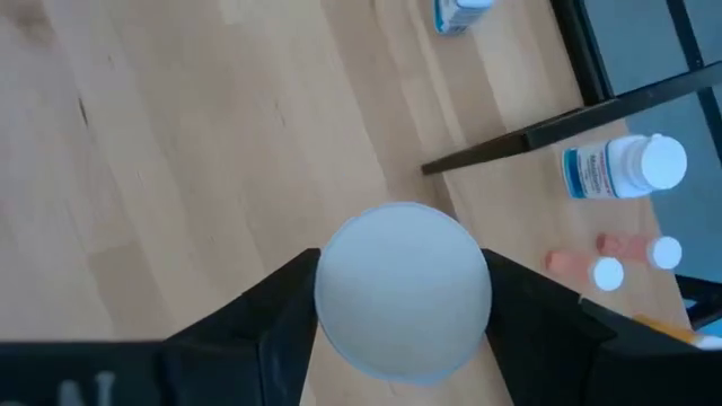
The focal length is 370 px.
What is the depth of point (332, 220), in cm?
35.8
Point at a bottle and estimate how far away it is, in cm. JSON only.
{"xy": [633, 165], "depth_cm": 27.1}
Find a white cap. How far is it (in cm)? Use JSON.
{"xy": [666, 247], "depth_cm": 29.2}
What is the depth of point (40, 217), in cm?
31.9
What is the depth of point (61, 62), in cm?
32.1
